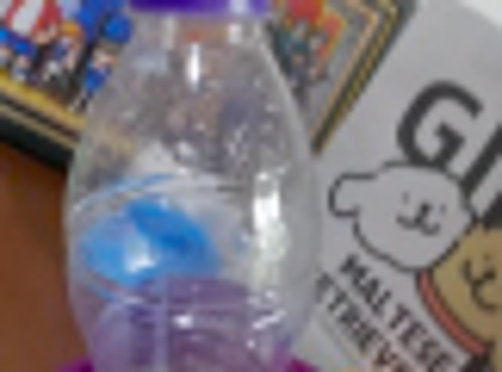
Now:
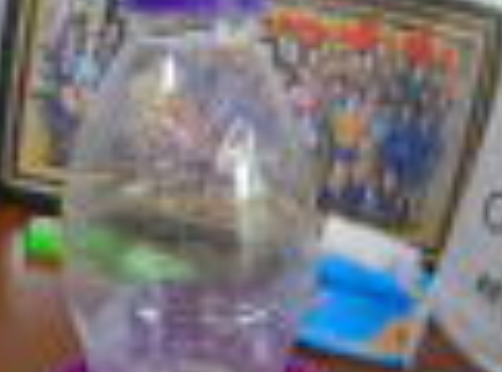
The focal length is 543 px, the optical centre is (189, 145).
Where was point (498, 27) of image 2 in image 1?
[400, 12]
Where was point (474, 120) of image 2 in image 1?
[344, 95]
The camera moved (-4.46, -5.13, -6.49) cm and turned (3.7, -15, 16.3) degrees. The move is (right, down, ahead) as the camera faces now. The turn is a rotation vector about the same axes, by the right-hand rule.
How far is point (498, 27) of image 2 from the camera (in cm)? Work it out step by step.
Same point in image 1: (400, 12)
Lens distortion: too large to triangulate
Estimated depth ≈ 56.0 cm
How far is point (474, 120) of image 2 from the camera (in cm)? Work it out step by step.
Same point in image 1: (344, 95)
Lens distortion: too large to triangulate
Estimated depth ≈ 58.9 cm
